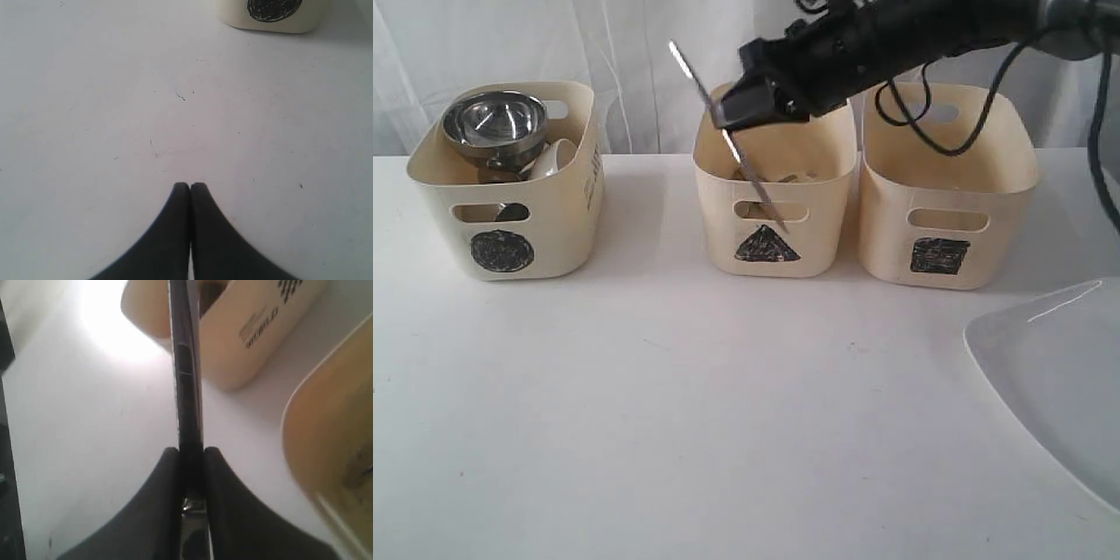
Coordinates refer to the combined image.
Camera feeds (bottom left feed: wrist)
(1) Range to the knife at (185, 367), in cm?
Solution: 11.5 cm
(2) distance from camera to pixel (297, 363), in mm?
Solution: 389 mm
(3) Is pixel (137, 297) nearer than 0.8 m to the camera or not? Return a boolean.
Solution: True
